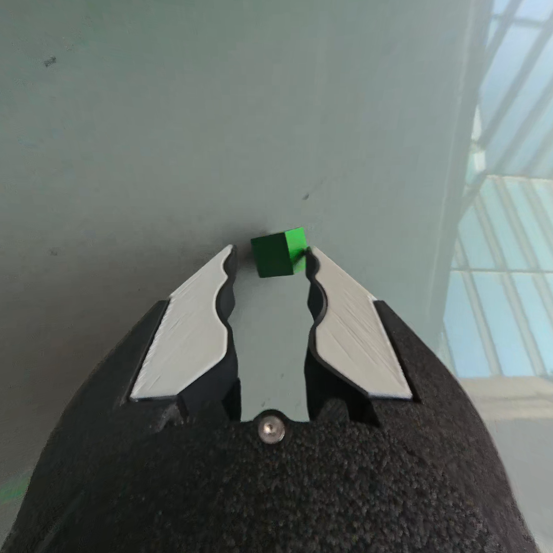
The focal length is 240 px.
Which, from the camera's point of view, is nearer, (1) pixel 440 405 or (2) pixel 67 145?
(1) pixel 440 405

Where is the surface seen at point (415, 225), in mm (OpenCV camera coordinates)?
(103, -38, 180)

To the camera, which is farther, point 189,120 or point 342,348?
point 189,120

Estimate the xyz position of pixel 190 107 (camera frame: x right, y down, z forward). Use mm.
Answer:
(-53, -105, 147)

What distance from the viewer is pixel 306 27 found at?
5.80 inches

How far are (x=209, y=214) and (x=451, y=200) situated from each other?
0.575 ft

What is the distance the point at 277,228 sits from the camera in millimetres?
168

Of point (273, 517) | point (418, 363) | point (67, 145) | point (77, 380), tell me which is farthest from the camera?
point (77, 380)

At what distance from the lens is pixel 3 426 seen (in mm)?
169

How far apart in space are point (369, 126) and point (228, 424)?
18.8 cm

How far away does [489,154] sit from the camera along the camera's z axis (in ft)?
0.580

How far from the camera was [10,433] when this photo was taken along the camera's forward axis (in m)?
0.170

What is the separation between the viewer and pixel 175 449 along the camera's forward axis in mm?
49

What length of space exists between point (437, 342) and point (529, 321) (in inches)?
3.30

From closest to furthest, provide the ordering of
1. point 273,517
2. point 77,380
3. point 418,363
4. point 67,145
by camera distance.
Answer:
point 273,517 → point 418,363 → point 67,145 → point 77,380

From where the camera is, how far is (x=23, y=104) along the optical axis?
5.35 inches

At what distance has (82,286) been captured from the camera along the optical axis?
158mm

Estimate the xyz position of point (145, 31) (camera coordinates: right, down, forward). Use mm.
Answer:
(-76, -142, 137)

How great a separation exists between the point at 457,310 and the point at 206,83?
24.3cm

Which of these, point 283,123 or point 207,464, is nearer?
point 207,464

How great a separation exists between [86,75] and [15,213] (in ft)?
0.302

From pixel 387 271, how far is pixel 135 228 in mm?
179

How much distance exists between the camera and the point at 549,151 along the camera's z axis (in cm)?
18.2
